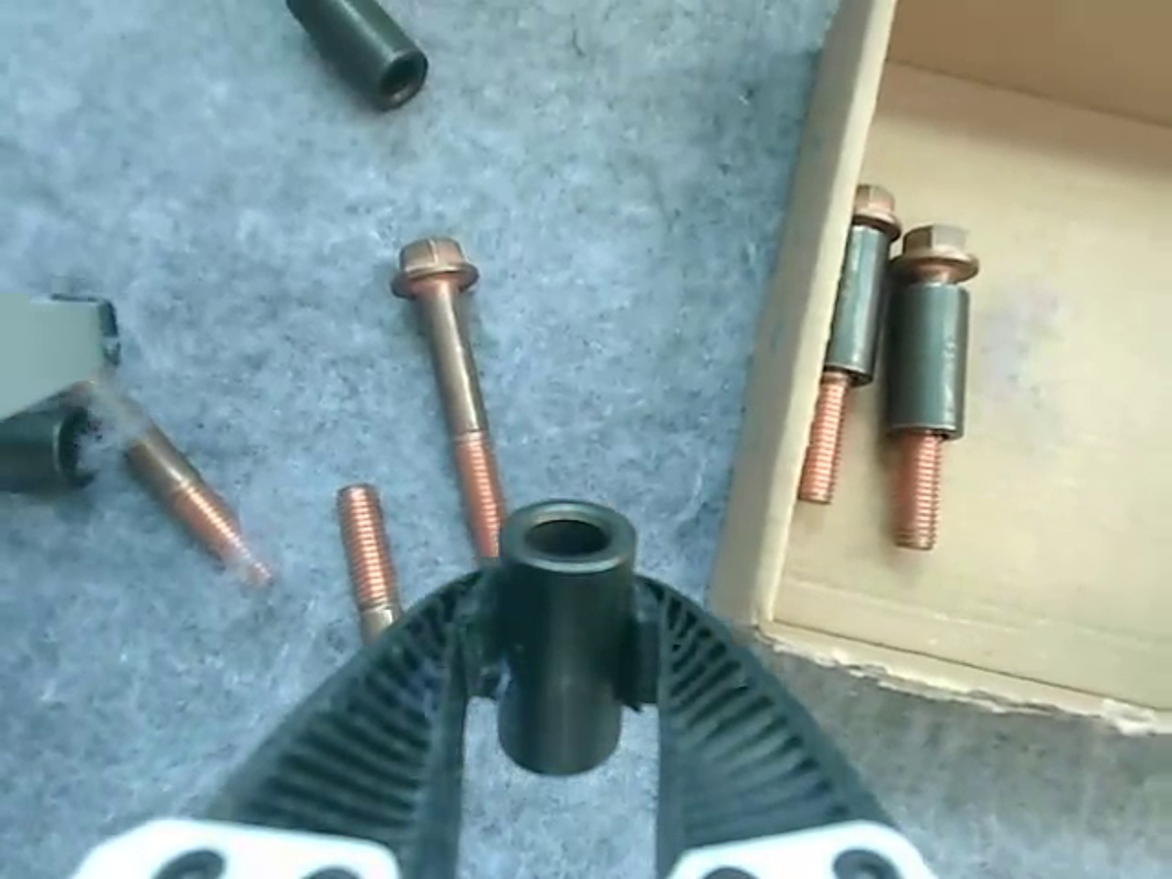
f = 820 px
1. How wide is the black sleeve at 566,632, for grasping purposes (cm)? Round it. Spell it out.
Two centimetres
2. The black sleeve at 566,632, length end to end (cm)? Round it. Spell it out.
Four centimetres
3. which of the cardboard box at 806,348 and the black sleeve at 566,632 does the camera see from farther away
The cardboard box
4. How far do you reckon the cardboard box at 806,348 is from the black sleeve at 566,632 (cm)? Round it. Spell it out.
Seven centimetres
